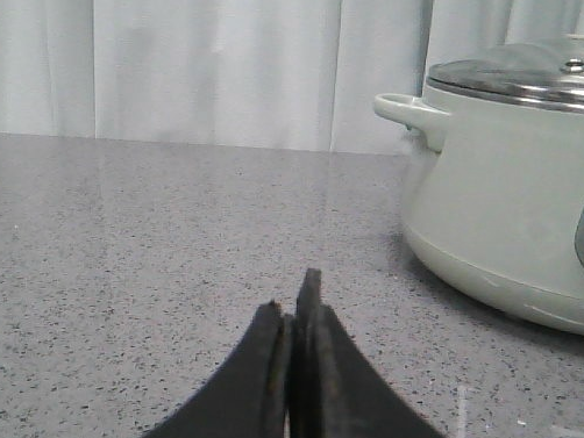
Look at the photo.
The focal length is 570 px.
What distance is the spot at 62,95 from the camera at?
0.747 metres
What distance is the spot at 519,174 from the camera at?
0.304 metres
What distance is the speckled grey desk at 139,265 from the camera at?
0.398 metres
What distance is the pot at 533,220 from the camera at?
0.303 metres
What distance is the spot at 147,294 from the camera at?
0.357 metres
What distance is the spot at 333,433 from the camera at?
0.072 metres
